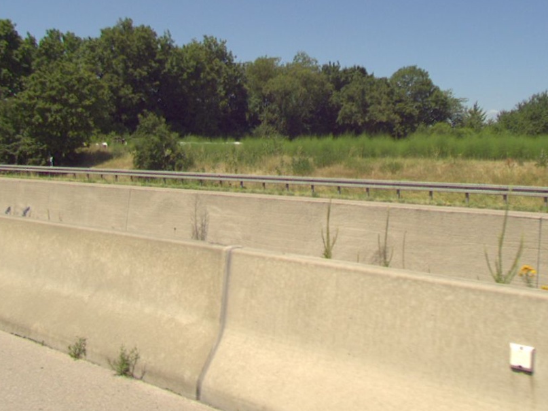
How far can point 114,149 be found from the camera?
57.5m

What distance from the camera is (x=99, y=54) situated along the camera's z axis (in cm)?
7034

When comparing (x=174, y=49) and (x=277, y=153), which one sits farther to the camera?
(x=174, y=49)

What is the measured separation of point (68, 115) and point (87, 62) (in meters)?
21.9

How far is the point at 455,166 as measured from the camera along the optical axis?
33.8 metres

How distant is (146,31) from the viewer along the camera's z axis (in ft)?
234

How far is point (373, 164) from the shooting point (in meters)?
36.7

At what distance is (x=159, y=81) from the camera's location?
7324 cm

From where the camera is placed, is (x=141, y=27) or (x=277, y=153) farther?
(x=141, y=27)

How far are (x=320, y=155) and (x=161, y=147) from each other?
10.2 m

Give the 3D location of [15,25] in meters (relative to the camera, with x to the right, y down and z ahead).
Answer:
(-25.80, -17.41, 65.90)

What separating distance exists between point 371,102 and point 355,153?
113 ft

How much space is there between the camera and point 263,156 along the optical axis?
45967mm

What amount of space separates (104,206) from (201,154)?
3865 cm

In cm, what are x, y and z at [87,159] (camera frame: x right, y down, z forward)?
(-1494, -360, 5409)

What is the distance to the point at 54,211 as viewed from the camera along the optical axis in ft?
30.4

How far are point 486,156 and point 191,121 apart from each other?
1758 inches

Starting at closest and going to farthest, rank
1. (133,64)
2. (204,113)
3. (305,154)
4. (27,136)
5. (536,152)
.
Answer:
(536,152) → (305,154) → (27,136) → (133,64) → (204,113)

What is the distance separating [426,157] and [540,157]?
617 cm

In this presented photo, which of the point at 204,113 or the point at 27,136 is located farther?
the point at 204,113

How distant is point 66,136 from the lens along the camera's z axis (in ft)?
175

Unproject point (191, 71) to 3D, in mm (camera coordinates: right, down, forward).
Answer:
(-8938, -13956, 71501)

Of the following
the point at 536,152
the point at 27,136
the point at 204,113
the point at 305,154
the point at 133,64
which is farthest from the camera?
the point at 204,113
